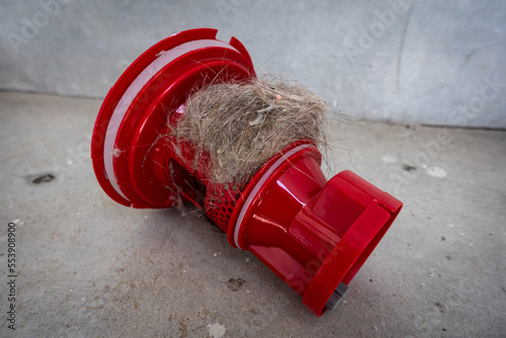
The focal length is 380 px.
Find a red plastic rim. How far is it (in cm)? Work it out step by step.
Position in the image: (154, 105)
Edges: (101, 184), (213, 30)
Apparent size = √((213 − 101)² + (184 − 30)²) = 190 px
Real size ≈ 11.8 cm
Distance = focal length × real size ÷ apparent size = 380 × 11.8 ÷ 190 = 23.6 cm
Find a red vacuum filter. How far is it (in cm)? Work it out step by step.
Position in the image: (252, 210)
Edges: (112, 86), (361, 262)
Apparent size = √((361 − 112)² + (262 − 86)²) = 305 px
Real size ≈ 18.4 cm
Distance = focal length × real size ÷ apparent size = 380 × 18.4 ÷ 305 = 22.9 cm
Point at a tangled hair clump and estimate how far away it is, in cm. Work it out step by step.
Position in the image: (248, 124)
Edges: (175, 139), (325, 106)
Apparent size = √((325 − 175)² + (139 − 106)²) = 154 px
Real size ≈ 9.0 cm
Distance = focal length × real size ÷ apparent size = 380 × 9.0 ÷ 154 = 22.2 cm
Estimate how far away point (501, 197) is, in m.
0.331
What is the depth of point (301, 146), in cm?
23.4
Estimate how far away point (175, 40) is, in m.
0.239
